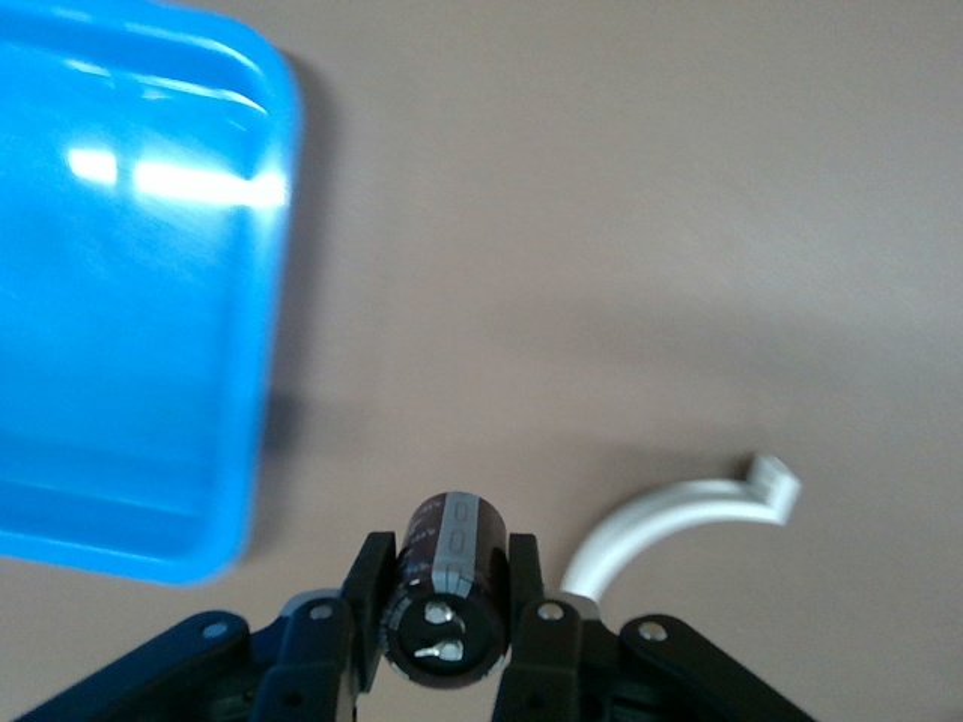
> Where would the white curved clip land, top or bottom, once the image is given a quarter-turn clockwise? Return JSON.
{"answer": "bottom"}
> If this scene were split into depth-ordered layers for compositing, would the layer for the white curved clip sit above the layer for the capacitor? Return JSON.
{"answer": "no"}
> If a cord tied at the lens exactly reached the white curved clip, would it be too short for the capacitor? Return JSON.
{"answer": "no"}
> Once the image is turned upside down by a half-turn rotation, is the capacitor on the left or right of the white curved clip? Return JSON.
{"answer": "right"}
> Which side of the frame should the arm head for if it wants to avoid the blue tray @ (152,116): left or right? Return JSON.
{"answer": "right"}
